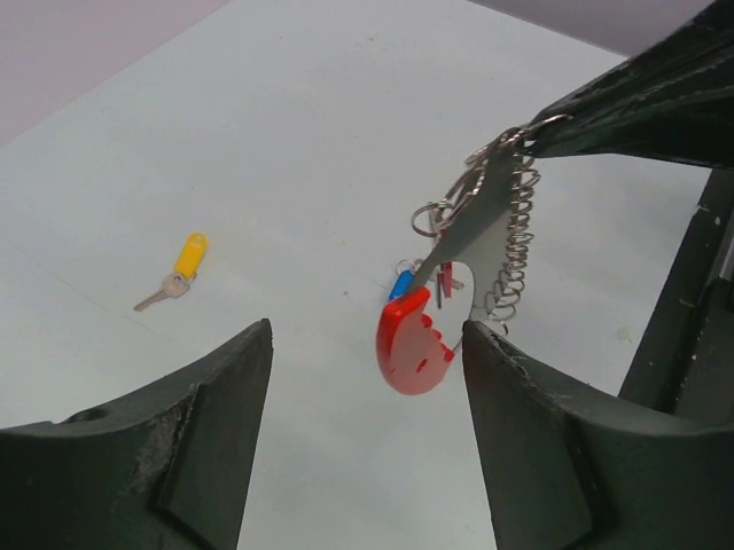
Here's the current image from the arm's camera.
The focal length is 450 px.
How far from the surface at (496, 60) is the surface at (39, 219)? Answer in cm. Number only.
58.9
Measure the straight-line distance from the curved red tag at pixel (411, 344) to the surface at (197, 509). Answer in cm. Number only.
8.8
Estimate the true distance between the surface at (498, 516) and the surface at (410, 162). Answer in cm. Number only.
44.5
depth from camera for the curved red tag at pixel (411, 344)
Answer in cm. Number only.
15.8
